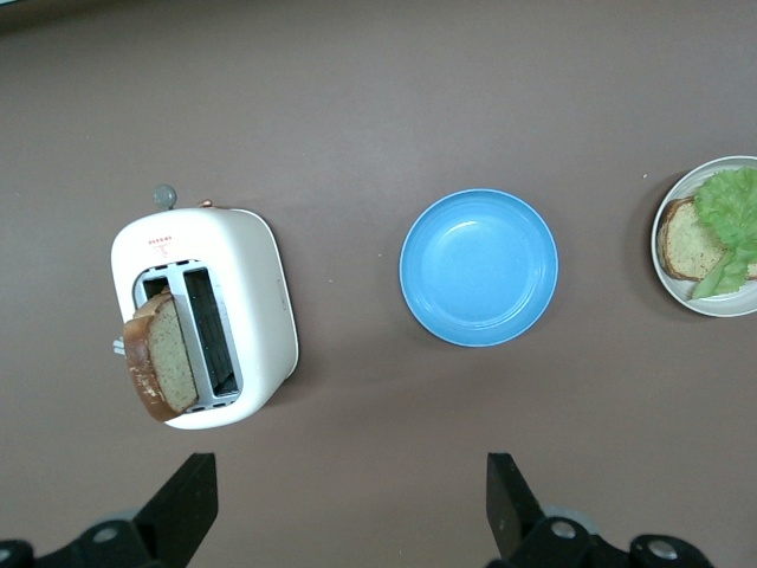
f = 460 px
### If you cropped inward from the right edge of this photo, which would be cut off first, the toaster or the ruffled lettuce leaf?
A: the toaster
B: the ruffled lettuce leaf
B: the ruffled lettuce leaf

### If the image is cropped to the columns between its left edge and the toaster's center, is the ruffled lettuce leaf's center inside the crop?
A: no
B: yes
A: no

